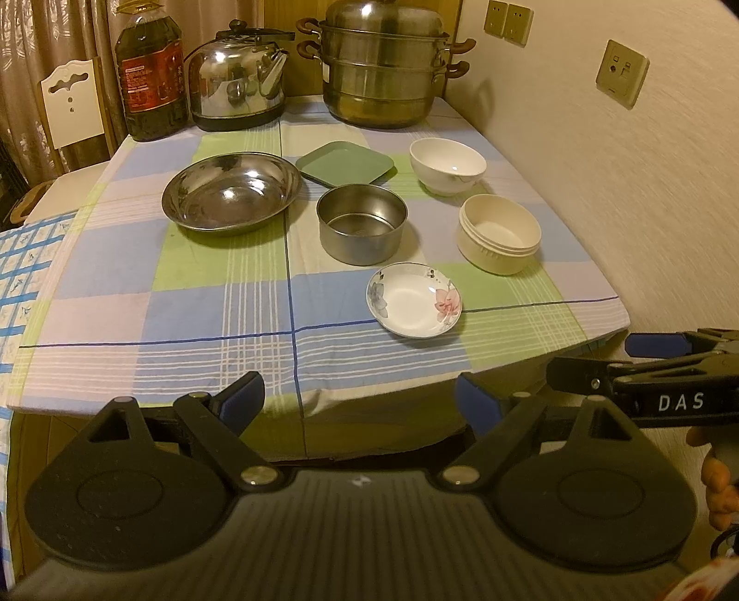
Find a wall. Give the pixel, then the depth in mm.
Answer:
(624, 208), 403 mm

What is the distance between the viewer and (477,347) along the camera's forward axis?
36.0 centimetres

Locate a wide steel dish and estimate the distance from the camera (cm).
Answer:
[231, 193], 50.8 cm

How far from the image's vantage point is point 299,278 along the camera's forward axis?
1.346ft

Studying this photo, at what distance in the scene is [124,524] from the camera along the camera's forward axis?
3.8 centimetres

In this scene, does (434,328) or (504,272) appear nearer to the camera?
(434,328)

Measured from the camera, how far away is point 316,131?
669mm

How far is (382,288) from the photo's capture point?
391mm

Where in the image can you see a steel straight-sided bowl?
(361,223)

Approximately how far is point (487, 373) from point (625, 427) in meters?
0.293

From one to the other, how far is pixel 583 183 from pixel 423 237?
1.020 ft

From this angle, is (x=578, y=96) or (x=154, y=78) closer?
(x=578, y=96)

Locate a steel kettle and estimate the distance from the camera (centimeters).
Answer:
(238, 81), 59.4 centimeters

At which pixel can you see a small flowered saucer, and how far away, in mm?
(414, 305), 388 mm

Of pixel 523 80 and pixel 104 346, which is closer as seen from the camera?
pixel 104 346

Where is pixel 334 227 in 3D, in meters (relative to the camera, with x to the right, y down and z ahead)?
(-0.038, -0.089, 0.466)

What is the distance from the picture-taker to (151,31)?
449mm

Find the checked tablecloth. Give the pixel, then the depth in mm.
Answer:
(185, 315), 360 mm

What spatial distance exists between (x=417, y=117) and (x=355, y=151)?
19.8 centimetres

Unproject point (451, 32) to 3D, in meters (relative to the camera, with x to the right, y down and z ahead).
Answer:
(0.247, -0.723, 0.737)

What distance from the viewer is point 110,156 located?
1224 mm

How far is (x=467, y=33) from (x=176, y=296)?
0.913 m

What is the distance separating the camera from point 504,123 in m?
0.664
